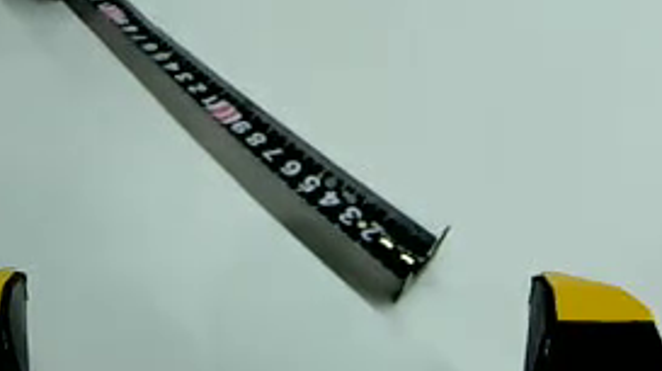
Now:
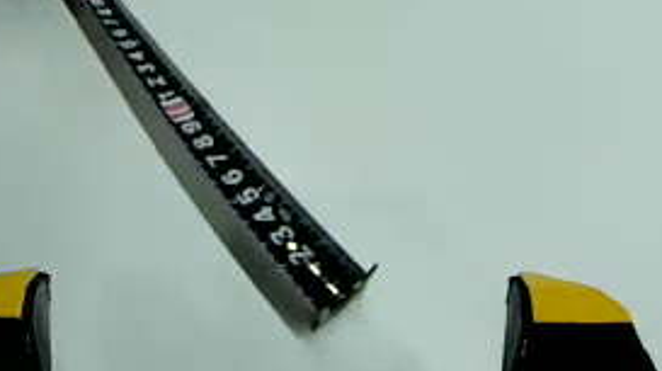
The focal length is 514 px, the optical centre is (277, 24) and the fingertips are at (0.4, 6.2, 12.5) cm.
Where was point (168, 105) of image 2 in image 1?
[214, 108]
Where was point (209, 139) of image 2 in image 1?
[261, 136]
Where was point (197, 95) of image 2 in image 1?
[241, 97]
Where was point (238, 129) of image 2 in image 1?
[287, 124]
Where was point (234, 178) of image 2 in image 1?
[292, 169]
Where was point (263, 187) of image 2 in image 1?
[322, 174]
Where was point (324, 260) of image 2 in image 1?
[394, 233]
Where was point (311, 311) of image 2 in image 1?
[390, 282]
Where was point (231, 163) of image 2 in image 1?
[287, 155]
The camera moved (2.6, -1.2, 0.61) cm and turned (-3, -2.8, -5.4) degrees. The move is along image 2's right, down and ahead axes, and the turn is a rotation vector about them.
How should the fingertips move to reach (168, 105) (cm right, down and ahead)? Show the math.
Match in image 1: (214, 108)
Lens distortion: small
Corrected for the turn = (214, 108) rotated by (3, 2.8, 5.4) degrees = (233, 75)
Disparity in x = 233 - 168 = 65 px
Pixels from centre = 233 - 277 = -44 px
Depth = (focal length · move right - pixels from centre · move ahead) / disparity = (514 · 2.6 - (-44) · 0.61) / 65 = (1336.4 - (-26.84)) / 65 = 1363.24 / 65 = 21.0 cm
Right of the camera = (x - centre x) · depth / focal length = (168 - 277) · 21.0 / 514 = -4.5 cm
Down from the camera = (y - centre y) · depth / focal length = (105 - 24) · 21.0 / 514 = 3.3 cm
From the fingertips = (right, down, depth) - fingertips = (-4.5, 3.3, 21.0) - (0.4, 6.2, 12.5) = (-4.9, -2.9, 8.5) cm
Would closing now pinch that exact spot? no
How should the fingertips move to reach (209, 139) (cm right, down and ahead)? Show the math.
Match in image 1: (261, 136)
Lens distortion: small
Corrected for the turn = (261, 136) rotated by (3, 2.8, 5.4) degrees = (277, 107)
Disparity in x = 277 - 209 = 68 px
Pixels from centre = 277 - 277 = 0 px
Depth = (focal length · move right - pixels from centre · move ahead) / disparity = (514 · 2.6 - 0 · 0.61) / 68 = (1336.4 - 0) / 68 = 1336.4 / 68 = 19.7 cm
Right of the camera = (x - centre x) · depth / focal length = (209 - 277) · 19.7 / 514 = -2.6 cm
Down from the camera = (y - centre y) · depth / focal length = (139 - 24) · 19.7 / 514 = 4.4 cm
From the fingertips = (right, down, depth) - fingertips = (-2.6, 4.4, 19.7) - (0.4, 6.2, 12.5) = (-3.0, -1.8, 7.2) cm
Would closing now pinch that exact spot? no
